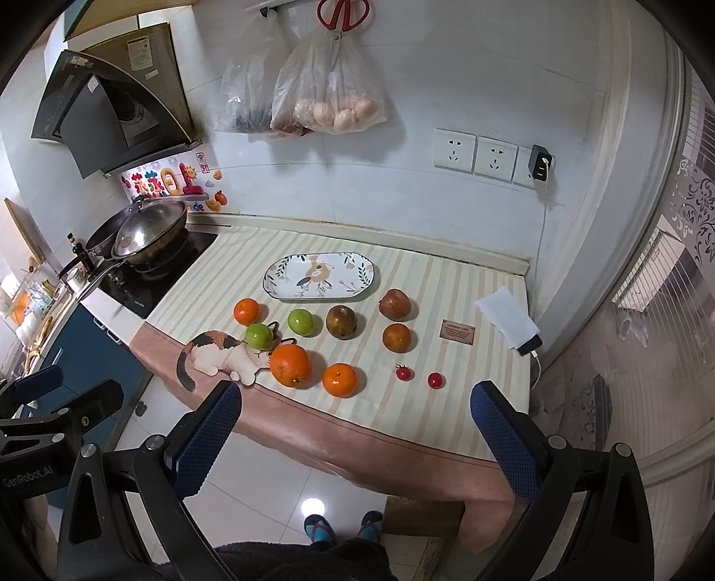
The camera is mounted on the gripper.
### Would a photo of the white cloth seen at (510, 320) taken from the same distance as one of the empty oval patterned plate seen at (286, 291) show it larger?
no

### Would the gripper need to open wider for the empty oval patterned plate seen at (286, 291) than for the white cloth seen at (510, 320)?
yes

